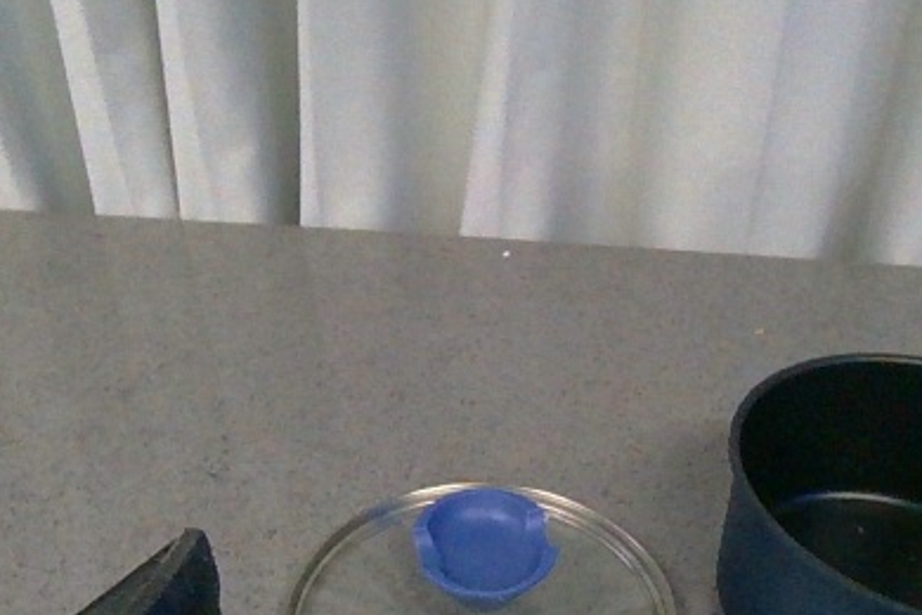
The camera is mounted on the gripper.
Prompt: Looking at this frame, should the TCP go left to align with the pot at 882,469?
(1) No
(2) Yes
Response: 1

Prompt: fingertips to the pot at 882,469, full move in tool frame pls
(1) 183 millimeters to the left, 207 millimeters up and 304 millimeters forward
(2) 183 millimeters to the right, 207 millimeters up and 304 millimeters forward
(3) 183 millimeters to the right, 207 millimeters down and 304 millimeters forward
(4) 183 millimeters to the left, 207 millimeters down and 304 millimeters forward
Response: 3

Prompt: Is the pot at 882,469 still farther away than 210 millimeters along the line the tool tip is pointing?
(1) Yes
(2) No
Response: 1

